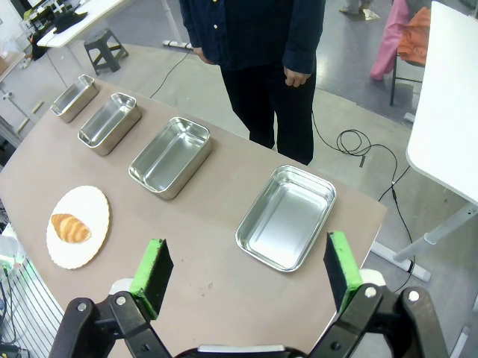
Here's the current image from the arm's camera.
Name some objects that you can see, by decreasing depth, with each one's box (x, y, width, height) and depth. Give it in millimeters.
- white table: [161, 0, 32, 50]; 2462 mm
- gray plastic stool: [84, 28, 45, 47]; 2352 mm
- pink cloth: [370, 0, 39, 81]; 1364 mm
- orange cloth: [398, 7, 33, 59]; 1336 mm
- shallow metal tray: [51, 75, 48, 47]; 763 mm
- shallow metal tray: [78, 92, 63, 63]; 726 mm
- shallow metal tray: [128, 117, 84, 83]; 629 mm
- white round plate: [46, 186, 64, 83]; 608 mm
- croissant: [52, 214, 39, 29]; 556 mm
- white table: [372, 2, 106, 267]; 526 mm
- shallow metal tray: [236, 166, 100, 105]; 515 mm

